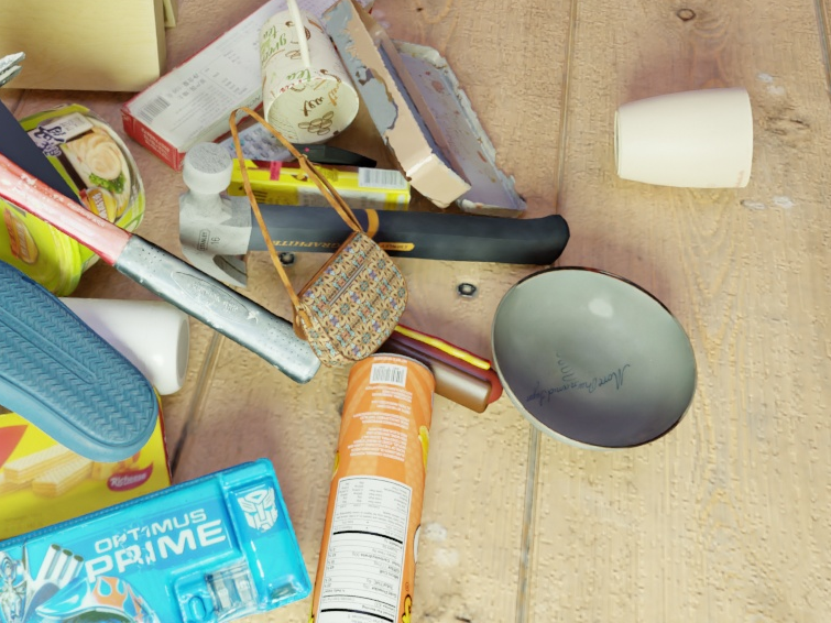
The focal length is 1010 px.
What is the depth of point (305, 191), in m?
0.83
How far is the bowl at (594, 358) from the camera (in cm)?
73.7
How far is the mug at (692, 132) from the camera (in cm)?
87.8
